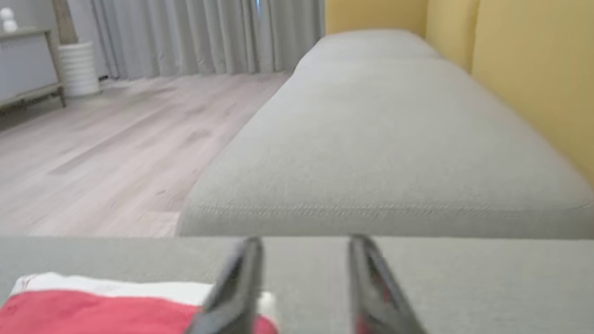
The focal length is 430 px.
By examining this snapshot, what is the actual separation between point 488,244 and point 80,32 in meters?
3.75

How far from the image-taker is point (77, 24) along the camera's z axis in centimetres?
342.9

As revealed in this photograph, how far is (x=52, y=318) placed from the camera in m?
0.23

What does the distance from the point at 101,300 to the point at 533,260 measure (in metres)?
0.32

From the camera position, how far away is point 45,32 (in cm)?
271.8

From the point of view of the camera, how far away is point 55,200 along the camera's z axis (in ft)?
4.76

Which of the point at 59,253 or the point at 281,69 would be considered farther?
the point at 281,69

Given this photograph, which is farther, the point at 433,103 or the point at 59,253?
the point at 433,103

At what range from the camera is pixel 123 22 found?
3672mm

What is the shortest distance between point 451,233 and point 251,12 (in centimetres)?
333.2

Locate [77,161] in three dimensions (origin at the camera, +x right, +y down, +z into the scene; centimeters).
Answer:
(-91.8, -2.2, 181.6)

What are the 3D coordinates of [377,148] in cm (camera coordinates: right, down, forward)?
(11.5, -2.6, 62.3)

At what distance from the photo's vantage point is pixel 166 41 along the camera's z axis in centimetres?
369.6

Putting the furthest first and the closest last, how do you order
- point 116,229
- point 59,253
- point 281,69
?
point 281,69 > point 116,229 > point 59,253

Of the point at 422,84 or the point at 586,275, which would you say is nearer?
the point at 586,275

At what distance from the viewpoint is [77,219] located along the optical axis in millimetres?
1307

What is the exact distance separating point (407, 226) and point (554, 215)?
17.3 centimetres

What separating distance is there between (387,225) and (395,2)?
2.27 m

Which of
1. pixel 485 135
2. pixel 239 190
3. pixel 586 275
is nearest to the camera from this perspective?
pixel 586 275

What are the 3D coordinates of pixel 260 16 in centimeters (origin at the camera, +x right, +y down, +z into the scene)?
(-28.9, -117.4, 353.4)

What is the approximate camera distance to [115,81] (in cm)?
370.8

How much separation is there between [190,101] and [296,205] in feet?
7.78

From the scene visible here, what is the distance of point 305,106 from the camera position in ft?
2.89
